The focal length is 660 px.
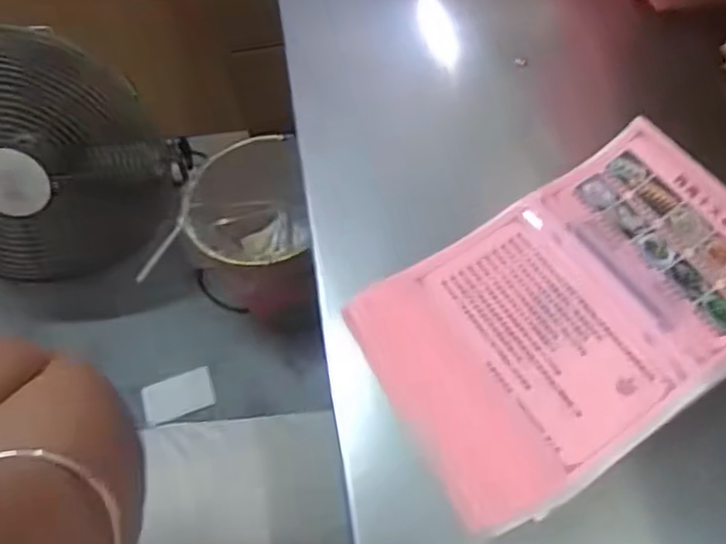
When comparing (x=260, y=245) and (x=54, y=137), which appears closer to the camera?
(x=54, y=137)

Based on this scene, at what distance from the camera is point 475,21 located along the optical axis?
1.946 ft

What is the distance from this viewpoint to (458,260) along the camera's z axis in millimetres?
330

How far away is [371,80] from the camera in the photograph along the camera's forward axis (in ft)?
2.120

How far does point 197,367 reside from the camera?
3.463 feet

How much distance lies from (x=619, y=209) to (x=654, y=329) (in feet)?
0.230

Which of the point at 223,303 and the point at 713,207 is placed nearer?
the point at 713,207

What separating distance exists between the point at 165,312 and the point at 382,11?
27.22 inches

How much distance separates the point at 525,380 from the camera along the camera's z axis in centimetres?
29.9

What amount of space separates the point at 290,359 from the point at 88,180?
49.1cm

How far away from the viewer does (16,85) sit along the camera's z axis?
3.076 feet

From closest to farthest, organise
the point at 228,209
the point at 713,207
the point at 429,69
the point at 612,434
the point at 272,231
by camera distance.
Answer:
the point at 612,434 < the point at 713,207 < the point at 429,69 < the point at 228,209 < the point at 272,231

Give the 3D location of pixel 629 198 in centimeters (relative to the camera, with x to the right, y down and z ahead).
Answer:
(14.2, -3.9, 34.0)

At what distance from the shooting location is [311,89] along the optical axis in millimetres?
651

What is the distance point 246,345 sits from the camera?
3.583ft

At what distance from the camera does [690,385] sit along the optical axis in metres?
0.287

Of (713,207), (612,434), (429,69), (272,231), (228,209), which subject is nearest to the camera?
(612,434)

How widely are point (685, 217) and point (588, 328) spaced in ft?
0.276

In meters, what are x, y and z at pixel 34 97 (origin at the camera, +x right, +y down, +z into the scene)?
(-0.451, -0.242, 0.948)

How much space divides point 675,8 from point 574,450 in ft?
1.059

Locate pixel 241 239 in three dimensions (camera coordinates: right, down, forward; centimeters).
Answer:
(-19.1, -5.4, 107.9)

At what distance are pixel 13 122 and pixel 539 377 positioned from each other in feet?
3.003

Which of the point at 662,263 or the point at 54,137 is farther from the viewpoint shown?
the point at 54,137
